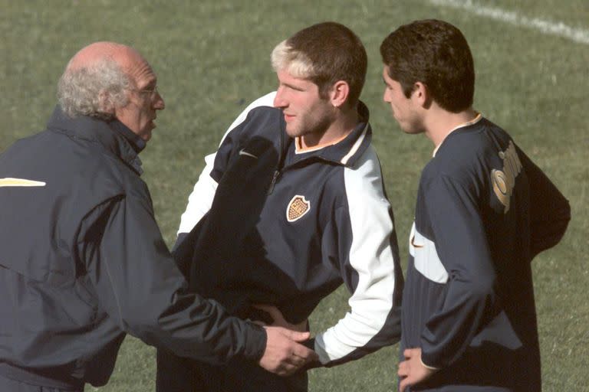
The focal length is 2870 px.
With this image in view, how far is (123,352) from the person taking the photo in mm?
17000

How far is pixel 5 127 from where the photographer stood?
24750 mm

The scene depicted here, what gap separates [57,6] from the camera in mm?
30687

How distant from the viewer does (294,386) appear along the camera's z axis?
12.8m

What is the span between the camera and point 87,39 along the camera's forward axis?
2873cm

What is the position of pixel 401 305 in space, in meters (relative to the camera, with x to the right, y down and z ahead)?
(0.43, 0.45, 11.66)

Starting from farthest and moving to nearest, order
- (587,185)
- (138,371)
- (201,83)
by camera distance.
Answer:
(201,83), (587,185), (138,371)

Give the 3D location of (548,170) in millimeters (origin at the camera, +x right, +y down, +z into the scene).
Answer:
(2035, -206, 23000)

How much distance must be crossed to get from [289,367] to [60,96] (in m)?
1.50

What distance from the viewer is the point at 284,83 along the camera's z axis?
1223cm

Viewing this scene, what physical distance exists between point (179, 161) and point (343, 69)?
38.1ft

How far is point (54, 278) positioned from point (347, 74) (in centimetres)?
187

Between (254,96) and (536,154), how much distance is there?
3354mm

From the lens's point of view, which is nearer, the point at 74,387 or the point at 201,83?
the point at 74,387

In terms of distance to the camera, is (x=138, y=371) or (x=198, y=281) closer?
(x=198, y=281)

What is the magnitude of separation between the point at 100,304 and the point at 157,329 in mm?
261

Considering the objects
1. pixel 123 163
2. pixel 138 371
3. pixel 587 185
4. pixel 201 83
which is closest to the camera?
pixel 123 163

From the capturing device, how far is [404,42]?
35.0 ft

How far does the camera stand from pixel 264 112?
12836 mm

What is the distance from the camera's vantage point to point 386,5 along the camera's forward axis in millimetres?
30297

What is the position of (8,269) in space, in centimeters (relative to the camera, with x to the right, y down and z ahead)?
(-109, 28, 1098)

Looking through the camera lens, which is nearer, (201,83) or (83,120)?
(83,120)

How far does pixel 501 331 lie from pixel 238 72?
54.9 feet
